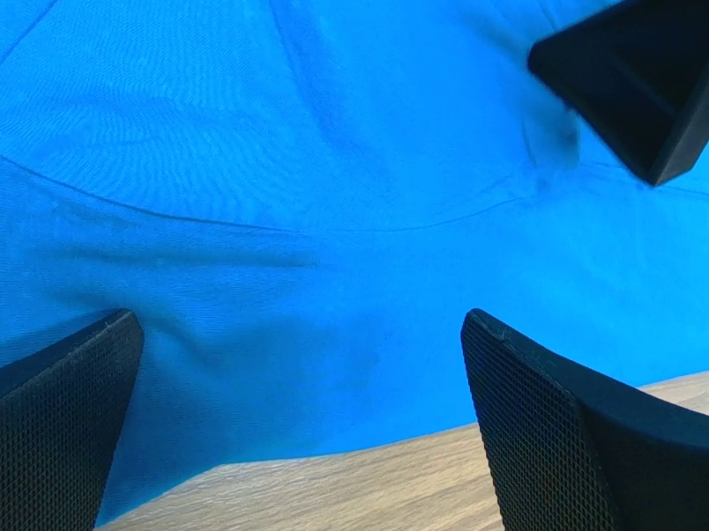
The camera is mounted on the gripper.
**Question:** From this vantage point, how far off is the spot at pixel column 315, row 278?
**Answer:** 0.182 m

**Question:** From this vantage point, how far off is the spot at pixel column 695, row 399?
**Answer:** 0.356 m

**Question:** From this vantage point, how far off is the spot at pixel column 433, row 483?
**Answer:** 0.225 m

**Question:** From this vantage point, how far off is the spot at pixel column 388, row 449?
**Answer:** 0.211 m

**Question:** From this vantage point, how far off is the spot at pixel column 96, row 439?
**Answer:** 0.120 m

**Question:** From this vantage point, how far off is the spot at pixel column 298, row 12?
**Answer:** 0.176 m

